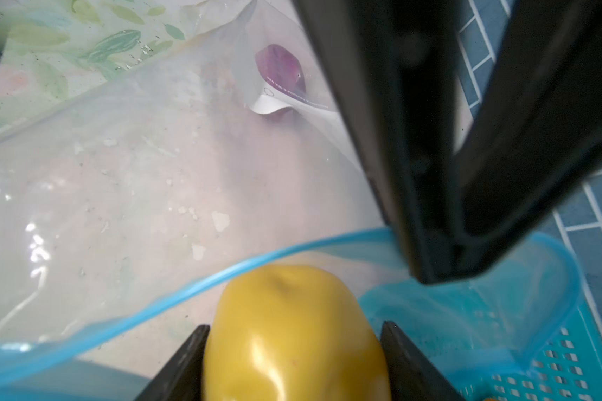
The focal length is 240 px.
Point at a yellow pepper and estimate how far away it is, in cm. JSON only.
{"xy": [294, 345], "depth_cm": 6.9}
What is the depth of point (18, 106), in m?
0.215
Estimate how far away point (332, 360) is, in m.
0.070
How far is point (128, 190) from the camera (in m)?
0.225
